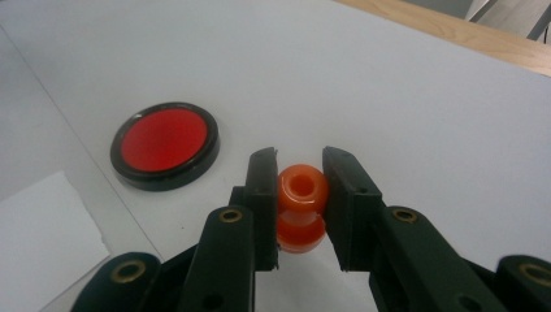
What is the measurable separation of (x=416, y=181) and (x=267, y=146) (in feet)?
0.31

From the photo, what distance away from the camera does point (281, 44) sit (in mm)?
273

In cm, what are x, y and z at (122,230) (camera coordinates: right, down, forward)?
(-8.5, 4.2, 15.6)

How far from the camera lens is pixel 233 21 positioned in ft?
1.00

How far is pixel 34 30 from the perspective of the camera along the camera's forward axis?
0.31 metres

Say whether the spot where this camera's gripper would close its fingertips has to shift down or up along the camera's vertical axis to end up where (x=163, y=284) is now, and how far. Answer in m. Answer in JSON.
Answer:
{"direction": "down", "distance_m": 0.021}

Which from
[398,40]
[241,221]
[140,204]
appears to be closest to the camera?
[241,221]

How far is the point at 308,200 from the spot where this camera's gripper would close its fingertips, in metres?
0.03

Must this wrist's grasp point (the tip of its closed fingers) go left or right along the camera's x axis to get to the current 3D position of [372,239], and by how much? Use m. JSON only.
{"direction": "right", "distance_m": 0.017}

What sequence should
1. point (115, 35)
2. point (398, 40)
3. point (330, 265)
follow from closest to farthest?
point (330, 265) < point (398, 40) < point (115, 35)

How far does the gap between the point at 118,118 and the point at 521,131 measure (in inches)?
11.34

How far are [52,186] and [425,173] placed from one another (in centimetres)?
23.2

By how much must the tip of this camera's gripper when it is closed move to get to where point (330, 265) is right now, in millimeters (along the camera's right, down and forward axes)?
(19, 48, 28)

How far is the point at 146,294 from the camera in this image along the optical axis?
0.05 metres

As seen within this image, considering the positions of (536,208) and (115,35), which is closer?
(536,208)

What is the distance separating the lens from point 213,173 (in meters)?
0.18

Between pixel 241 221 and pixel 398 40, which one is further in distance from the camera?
pixel 398 40

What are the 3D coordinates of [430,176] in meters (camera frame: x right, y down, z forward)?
(0.095, 0.012, 0.171)

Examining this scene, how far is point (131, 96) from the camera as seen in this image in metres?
0.23

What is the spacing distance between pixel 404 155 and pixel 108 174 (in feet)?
0.63

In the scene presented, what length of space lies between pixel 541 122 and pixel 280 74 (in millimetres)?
192

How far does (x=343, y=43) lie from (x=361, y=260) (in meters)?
0.24

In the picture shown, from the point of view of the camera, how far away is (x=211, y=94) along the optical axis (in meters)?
0.23

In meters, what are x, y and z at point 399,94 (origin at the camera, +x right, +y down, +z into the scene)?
(0.097, -0.048, 0.220)

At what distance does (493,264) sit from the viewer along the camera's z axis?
5.38 inches

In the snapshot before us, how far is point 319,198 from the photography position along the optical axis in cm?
8.9
